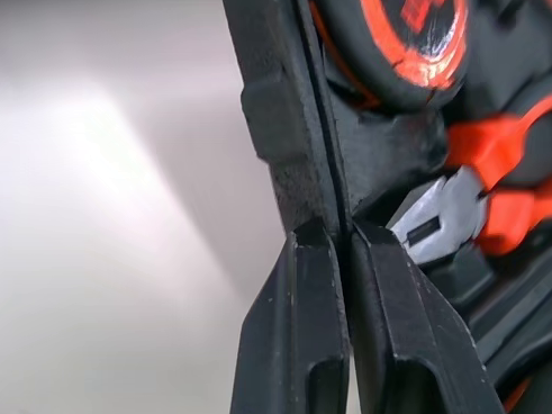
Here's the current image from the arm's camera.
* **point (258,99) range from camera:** 9.3 cm.
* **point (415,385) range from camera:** 6.0 cm.
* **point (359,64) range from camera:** 9.7 cm.
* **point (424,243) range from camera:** 11.2 cm.
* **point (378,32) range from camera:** 9.7 cm.
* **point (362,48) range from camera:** 9.6 cm.
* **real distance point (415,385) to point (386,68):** 6.8 cm.
